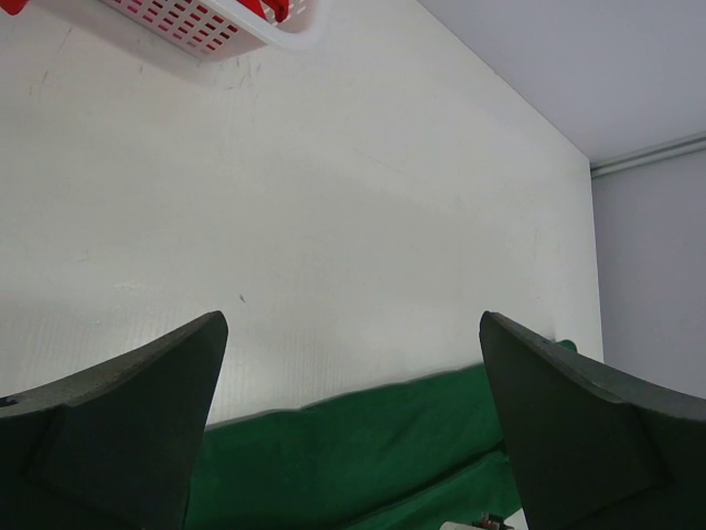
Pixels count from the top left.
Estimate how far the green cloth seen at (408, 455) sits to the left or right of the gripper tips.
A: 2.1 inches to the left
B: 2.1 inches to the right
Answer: B
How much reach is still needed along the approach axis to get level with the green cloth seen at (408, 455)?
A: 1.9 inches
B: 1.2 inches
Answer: A
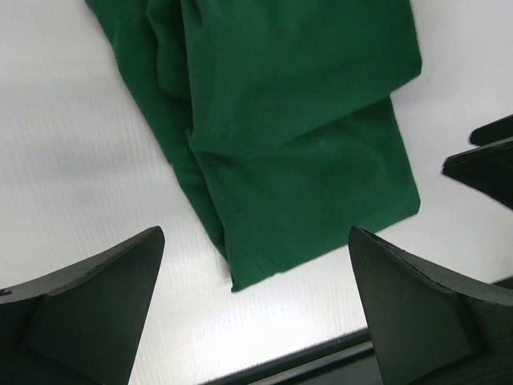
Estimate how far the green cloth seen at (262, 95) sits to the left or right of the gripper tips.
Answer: 0.2 inches to the right
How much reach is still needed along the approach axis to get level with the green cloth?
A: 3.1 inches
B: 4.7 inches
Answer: B
